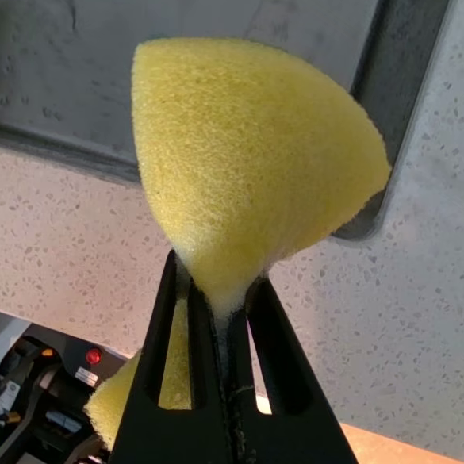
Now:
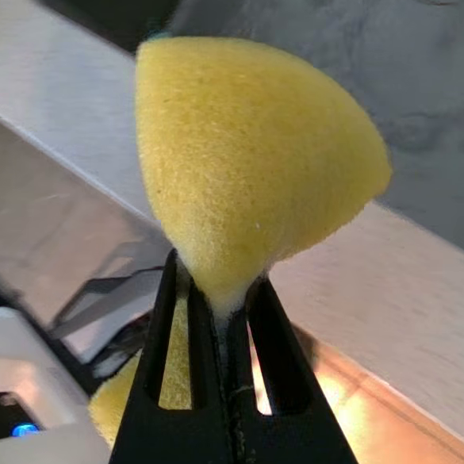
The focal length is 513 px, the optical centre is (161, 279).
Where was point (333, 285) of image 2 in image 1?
[89, 280]
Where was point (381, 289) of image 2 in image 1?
[137, 269]
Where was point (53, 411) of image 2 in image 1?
out of view
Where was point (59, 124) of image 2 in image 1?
out of view
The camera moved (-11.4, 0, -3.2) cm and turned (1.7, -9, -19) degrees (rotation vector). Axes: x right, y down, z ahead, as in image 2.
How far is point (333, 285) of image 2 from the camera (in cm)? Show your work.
In image 1: (89, 280)
Lens distortion: small
Without the rotation = (89, 280) rotated by (-1.7, 9, 19) degrees = (170, 285)
Shift in x = 170 - 333 = -163 px
Pixels from centre = 170 - 161 = 9 px
Depth = (focal length × move right - pixels from centre × move ahead) / shift = (513 × (-11.4) - 9 × (-3.2)) / (-163) = (-5848.2 - (-28.8)) / (-163) = -5819.4 / (-163) = 35.7 cm
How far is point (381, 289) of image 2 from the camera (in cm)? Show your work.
In image 1: (137, 269)
Lens distortion: small
Without the rotation = (137, 269) rotated by (-1.7, 9, 19) degrees = (218, 290)
Shift in x = 218 - 381 = -163 px
Pixels from centre = 218 - 161 = 57 px
Depth = (focal length × move right - pixels from centre × move ahead) / shift = (513 × (-11.4) - 57 × (-3.2)) / (-163) = (-5848.2 - (-182.4)) / (-163) = -5665.8 / (-163) = 34.8 cm
